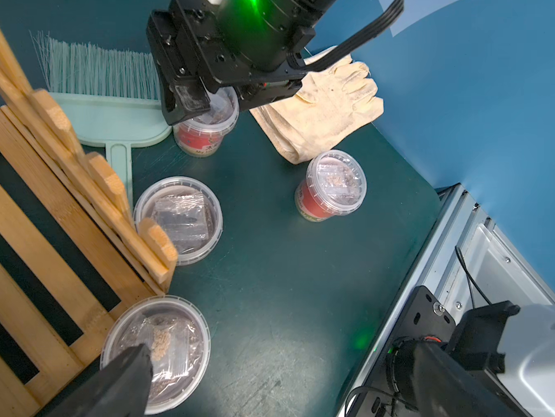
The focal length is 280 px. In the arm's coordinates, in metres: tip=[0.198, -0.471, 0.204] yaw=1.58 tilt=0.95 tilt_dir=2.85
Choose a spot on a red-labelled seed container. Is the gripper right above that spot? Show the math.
Red-labelled seed container: pixel (211, 129)
Where the gripper would land: (214, 339)
Error right in the image: about -0.022 m
Error up in the image: about 0.154 m
Image right, in the arm's axes = (cos(yaw), sin(yaw)) = (cos(1.58), sin(1.58)) = (-0.009, 1.000)
Image up, in the arm's axes = (-sin(yaw), cos(yaw)) = (-1.000, -0.009)
Move = error right * image right + error up * image up = -0.022 * (-0.009, 1.000) + 0.154 * (-1.000, -0.009) = (-0.154, -0.023) m
New position = tip + move = (0.198, -0.471) + (-0.154, -0.023) = (0.044, -0.494) m
Length of the move = sqrt((-0.154)^2 + (-0.023)^2) = 0.156 m
Lined up (within 0.02 m)? 0.156 >= 0.02, so no
